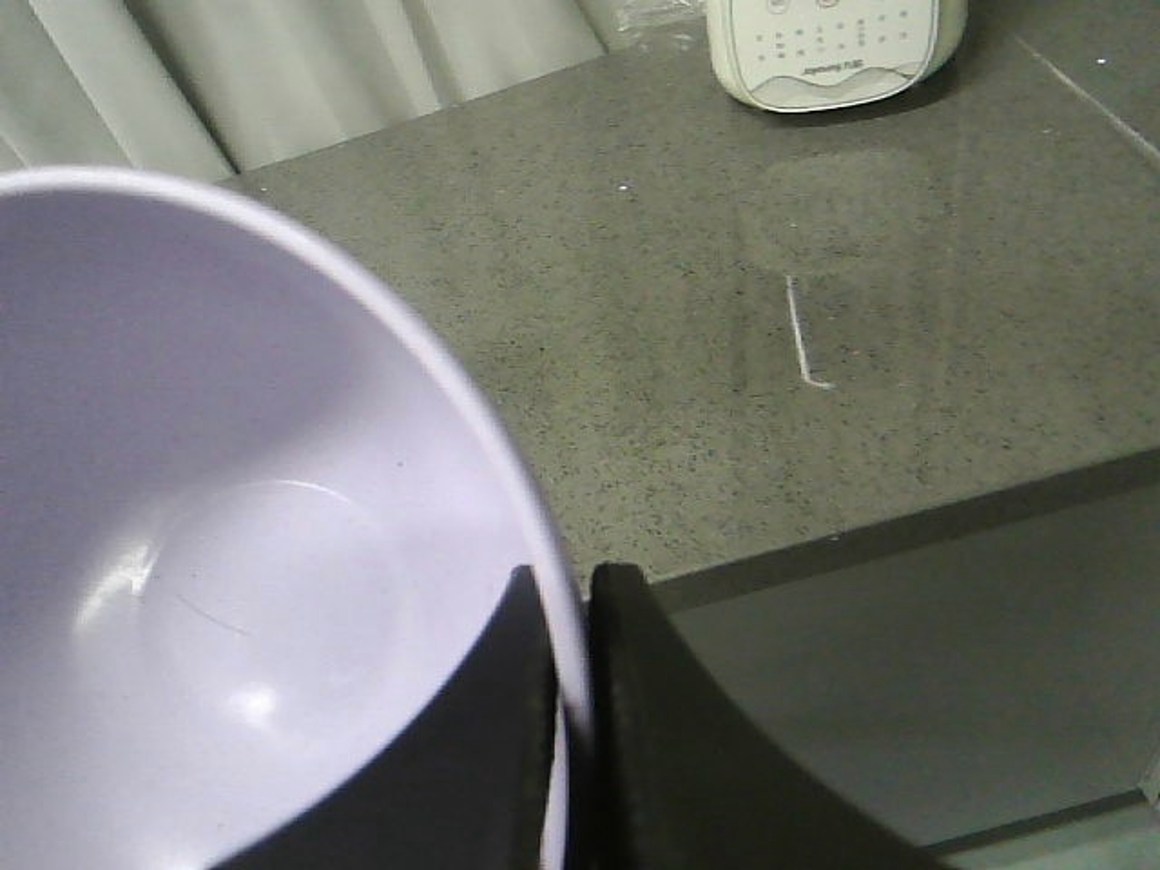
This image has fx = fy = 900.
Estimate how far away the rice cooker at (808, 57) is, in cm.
70.0
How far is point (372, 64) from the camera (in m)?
0.93
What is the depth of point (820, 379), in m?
0.57
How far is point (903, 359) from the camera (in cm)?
56.0
